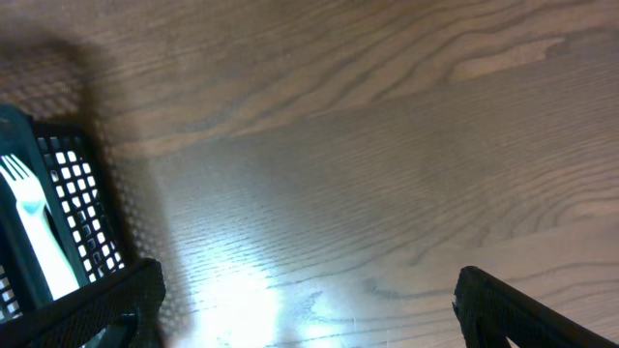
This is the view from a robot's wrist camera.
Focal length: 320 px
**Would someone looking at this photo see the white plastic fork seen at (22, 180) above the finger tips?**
yes

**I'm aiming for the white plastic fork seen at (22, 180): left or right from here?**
left

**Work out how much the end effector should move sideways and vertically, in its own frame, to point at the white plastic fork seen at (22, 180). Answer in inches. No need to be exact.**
10 to the left / 2 down

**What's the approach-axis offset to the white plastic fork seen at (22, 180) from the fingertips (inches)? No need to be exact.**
7

